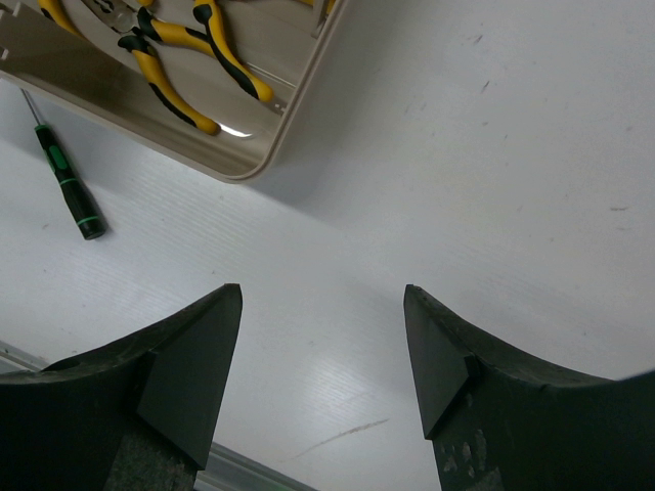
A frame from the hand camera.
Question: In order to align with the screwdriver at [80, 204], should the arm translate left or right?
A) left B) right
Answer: A

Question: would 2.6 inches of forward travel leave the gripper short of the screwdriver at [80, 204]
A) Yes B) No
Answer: A

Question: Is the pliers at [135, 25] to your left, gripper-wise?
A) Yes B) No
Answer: A

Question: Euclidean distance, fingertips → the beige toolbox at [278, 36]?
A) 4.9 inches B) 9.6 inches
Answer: B

